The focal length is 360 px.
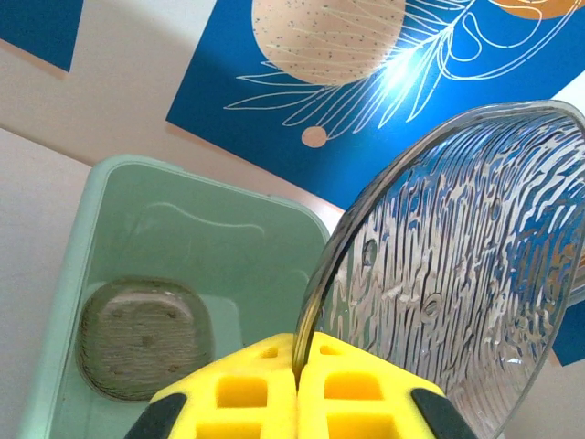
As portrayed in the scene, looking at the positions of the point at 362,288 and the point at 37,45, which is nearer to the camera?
the point at 362,288

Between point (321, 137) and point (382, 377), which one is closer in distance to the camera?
point (382, 377)

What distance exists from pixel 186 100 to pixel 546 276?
443mm

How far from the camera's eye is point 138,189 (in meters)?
0.343

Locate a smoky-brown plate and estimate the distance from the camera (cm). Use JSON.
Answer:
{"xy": [147, 340], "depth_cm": 41.5}

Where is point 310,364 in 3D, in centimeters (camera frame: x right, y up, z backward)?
(0.4, -3.0, -7.4)

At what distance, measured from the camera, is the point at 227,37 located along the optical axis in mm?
421

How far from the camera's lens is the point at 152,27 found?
41.3cm

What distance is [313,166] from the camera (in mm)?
547

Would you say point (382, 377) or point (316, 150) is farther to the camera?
point (316, 150)

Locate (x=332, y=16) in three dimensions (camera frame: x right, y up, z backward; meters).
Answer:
(0.044, 0.230, -0.404)

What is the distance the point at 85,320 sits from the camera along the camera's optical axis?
14.87 inches

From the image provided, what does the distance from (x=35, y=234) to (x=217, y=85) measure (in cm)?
28.6

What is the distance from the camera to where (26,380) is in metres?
0.337

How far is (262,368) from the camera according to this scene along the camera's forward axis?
7.3cm

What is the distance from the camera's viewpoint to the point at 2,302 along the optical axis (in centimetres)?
36.5

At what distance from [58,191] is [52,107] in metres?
0.114

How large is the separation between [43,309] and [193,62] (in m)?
0.329
